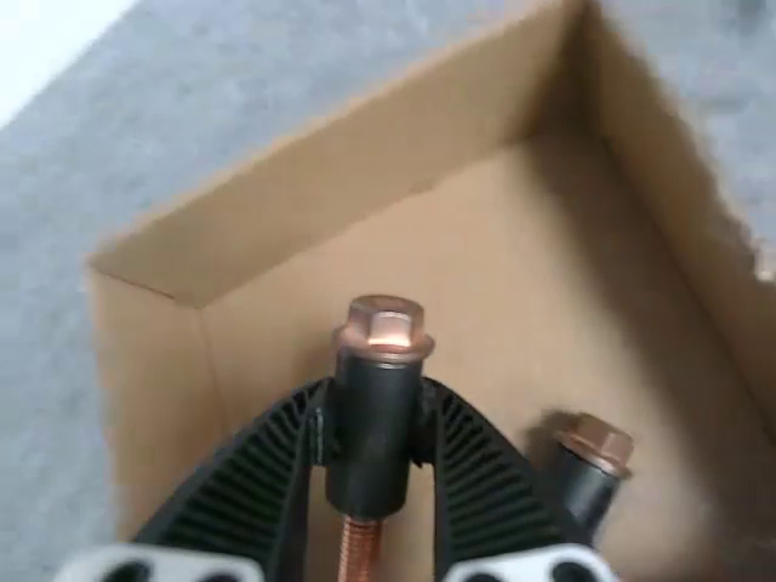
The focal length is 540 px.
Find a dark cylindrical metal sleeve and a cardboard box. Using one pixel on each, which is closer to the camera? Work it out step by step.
Dark cylindrical metal sleeve: at (372, 394), depth ≈ 11.4 cm
Cardboard box: at (524, 188), depth ≈ 17.7 cm
Compare the depths: 11.4 < 17.7
Answer: dark cylindrical metal sleeve
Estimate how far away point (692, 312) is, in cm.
14.9
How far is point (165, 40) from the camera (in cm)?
26.4
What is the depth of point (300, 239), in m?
0.192
